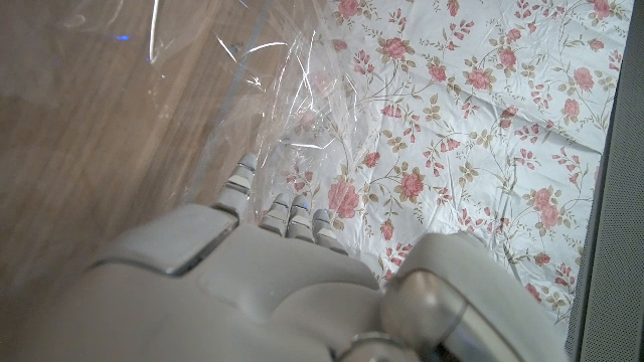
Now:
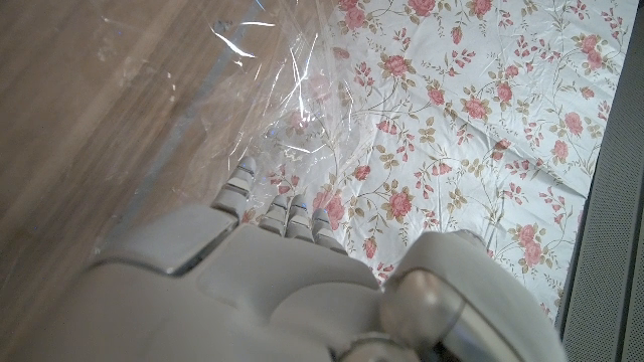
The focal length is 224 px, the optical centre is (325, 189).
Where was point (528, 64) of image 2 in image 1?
[531, 25]
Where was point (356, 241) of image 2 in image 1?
[373, 226]
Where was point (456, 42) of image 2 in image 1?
[453, 14]
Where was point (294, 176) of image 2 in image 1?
[307, 172]
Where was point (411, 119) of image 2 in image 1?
[414, 99]
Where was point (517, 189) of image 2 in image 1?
[529, 154]
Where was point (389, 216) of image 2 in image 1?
[403, 198]
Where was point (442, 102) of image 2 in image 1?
[444, 78]
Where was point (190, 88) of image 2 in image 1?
[214, 111]
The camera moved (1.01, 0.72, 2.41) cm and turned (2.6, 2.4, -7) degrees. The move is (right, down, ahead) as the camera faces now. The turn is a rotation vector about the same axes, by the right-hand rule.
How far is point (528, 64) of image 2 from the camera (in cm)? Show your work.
Same point in image 1: (531, 25)
Lens distortion: small, but non-square pixels can throw off triangulation
Depth by eye ≈ 63.6 cm
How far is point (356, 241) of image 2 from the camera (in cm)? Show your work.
Same point in image 1: (373, 226)
Lens distortion: small
Without the rotation = (373, 226) rotated by (-2.6, -2.4, 7) degrees = (358, 241)
Shift in x = 358 - 356 = 2 px, too small to triangulate
Depth by eye ≈ 52.4 cm
